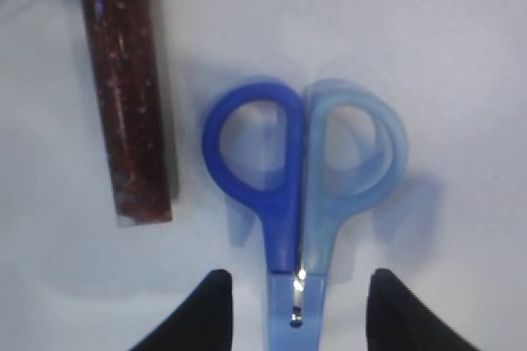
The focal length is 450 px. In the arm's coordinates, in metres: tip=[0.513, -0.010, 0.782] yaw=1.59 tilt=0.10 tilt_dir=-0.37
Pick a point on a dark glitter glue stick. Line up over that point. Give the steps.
Dark glitter glue stick: at (128, 97)
Where the gripper would land: (301, 275)
Offset right in the image ~ -0.040 m
Offset up in the image ~ 0.054 m
Image right, in the arm's axes = (cos(yaw), sin(yaw)) = (cos(1.59), sin(1.59)) = (-0.019, 1.000)
Image up, in the arm's axes = (-sin(yaw), cos(yaw)) = (-1.000, -0.019)
Move = offset right * image right + offset up * image up = -0.040 * (-0.019, 1.000) + 0.054 * (-1.000, -0.019) = (-0.053, -0.041) m
New position = tip + move = (0.513, -0.010) + (-0.053, -0.041) = (0.460, -0.051) m
Length of the move = sqrt((-0.053)**2 + (-0.041)**2) = 0.067 m
Lined up to begin with (within 0.02 m)? 0.067 >= 0.02, so no
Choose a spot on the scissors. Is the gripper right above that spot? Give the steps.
Scissors: at (300, 242)
Where the gripper would land: (301, 275)
Offset right in the image ~ 0.000 m
Offset up in the image ~ 0.011 m
Image right, in the arm's axes = (cos(yaw), sin(yaw)) = (cos(1.59), sin(1.59)) = (-0.019, 1.000)
Image up, in the arm's axes = (-sin(yaw), cos(yaw)) = (-1.000, -0.019)
Move = offset right * image right + offset up * image up = 0.000 * (-0.019, 1.000) + 0.011 * (-1.000, -0.019) = (-0.011, 0.000) m
New position = tip + move = (0.513, -0.010) + (-0.011, 0.000) = (0.502, -0.010) m
Length of the move = sqrt((-0.011)**2 + 0.000**2) = 0.011 m
Lined up (within 0.02 m)? 0.011 < 0.02, so yes
